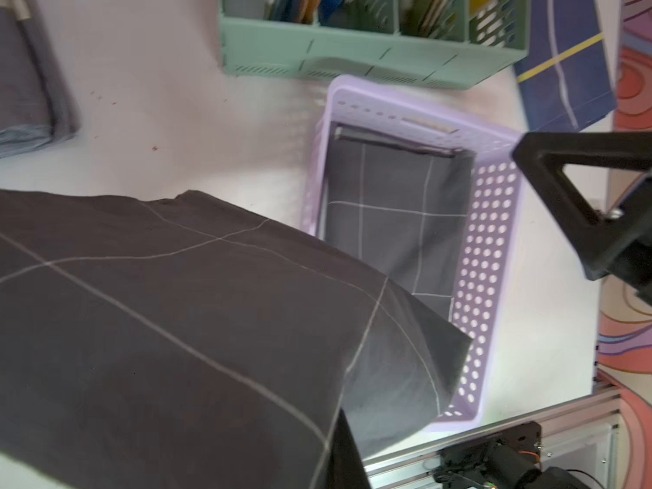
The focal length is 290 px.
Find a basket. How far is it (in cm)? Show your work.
Pixel: (267, 48)
Edges: (221, 44), (528, 44)
Size in the image = 528 − 221 = 307 px
Real size ≈ 32.3 cm
Depth = focal length × real size / size in the image = 290 × 32.3 / 307 = 30.5 cm
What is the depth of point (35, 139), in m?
0.28
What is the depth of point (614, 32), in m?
0.46
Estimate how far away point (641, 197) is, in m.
0.13
